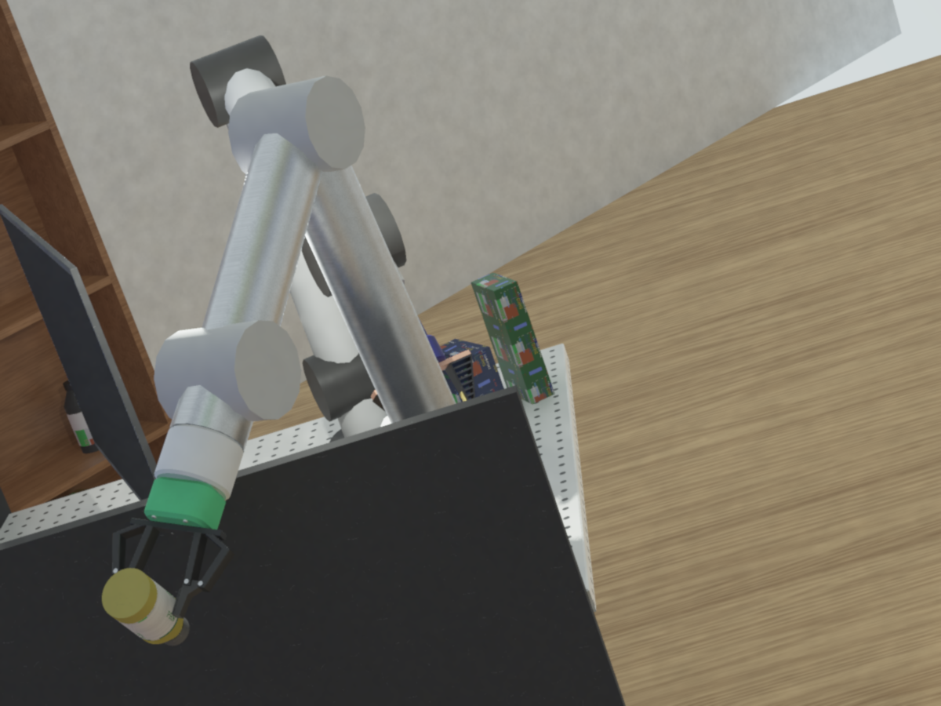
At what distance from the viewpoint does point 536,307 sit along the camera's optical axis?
5.76 metres

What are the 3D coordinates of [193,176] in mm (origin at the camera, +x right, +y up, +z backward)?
(-749, 476, -5576)

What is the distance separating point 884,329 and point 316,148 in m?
2.88

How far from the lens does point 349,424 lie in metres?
2.84

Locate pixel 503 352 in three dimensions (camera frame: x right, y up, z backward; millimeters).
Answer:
(45, 1, -2882)

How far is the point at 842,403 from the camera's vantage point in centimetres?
441.4

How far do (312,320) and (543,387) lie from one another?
13.15 inches

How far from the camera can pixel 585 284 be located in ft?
19.10

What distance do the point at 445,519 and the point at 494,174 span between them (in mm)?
4245

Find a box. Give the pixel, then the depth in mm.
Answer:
(513,336), 2830 mm

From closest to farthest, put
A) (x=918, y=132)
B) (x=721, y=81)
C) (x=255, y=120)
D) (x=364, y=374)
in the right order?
(x=255, y=120) < (x=364, y=374) < (x=918, y=132) < (x=721, y=81)

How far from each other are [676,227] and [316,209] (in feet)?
13.10

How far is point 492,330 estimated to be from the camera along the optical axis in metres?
2.89

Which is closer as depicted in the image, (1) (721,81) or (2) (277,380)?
(2) (277,380)

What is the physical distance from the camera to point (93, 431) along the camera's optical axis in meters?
2.94

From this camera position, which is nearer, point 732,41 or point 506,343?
point 506,343

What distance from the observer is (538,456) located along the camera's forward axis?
2.04 metres

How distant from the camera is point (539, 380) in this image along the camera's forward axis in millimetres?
2856
